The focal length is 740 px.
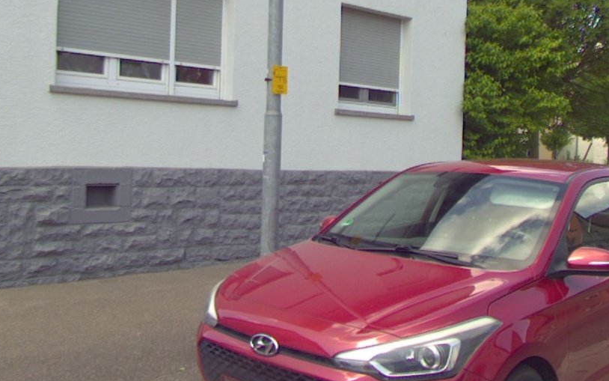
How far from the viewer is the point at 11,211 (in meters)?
6.81

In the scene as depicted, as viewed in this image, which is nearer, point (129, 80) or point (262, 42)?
point (129, 80)

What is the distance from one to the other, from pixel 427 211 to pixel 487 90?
263 inches

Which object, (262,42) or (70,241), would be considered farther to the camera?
(262,42)

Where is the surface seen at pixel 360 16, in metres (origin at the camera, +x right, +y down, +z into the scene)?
(0.76, -2.30, 10.20)

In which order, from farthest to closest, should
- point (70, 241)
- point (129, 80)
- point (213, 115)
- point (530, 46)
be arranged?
1. point (530, 46)
2. point (213, 115)
3. point (129, 80)
4. point (70, 241)

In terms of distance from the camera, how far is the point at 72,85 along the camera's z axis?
7141mm

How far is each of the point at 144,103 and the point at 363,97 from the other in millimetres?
3639

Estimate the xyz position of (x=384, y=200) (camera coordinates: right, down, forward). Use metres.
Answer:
(0.51, 0.06, 4.87)

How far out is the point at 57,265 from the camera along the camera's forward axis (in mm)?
7126

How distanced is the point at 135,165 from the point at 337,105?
312cm

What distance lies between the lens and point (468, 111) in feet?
38.4

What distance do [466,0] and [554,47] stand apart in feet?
5.68

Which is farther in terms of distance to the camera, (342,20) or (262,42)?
(342,20)

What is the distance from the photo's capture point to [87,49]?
7.46m

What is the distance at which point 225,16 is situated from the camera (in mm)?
8614

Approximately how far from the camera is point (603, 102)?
13.8 metres

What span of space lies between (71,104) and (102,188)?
922mm

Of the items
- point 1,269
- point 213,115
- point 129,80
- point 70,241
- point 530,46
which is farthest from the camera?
point 530,46

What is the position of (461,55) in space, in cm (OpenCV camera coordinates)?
(239, -200, 1153)

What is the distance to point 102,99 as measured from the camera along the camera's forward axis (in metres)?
7.42

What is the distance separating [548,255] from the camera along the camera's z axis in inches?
188

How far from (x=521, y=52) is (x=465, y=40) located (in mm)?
888
